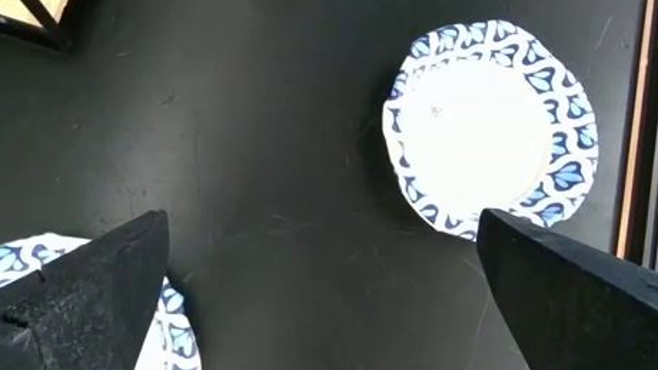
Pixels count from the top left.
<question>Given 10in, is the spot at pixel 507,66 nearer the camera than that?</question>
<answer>No</answer>
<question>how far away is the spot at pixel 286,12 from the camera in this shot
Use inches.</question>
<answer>15.6in</answer>
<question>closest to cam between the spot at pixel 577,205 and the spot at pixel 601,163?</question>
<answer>The spot at pixel 577,205</answer>
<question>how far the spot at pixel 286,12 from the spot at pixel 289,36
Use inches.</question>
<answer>0.9in</answer>
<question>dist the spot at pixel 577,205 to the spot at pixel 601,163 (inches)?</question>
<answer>3.6in</answer>
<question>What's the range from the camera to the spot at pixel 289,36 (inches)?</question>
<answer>15.5in</answer>
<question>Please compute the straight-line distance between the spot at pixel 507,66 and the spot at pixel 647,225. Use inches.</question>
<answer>7.5in</answer>
